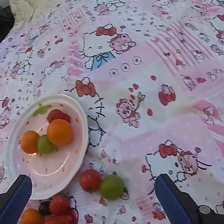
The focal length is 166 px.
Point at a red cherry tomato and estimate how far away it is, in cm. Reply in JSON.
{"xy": [90, 180], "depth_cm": 20.6}
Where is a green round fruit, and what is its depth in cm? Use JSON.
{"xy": [112, 187], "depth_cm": 19.2}
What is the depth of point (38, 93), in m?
0.352
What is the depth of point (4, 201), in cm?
7.6
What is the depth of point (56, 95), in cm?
30.8
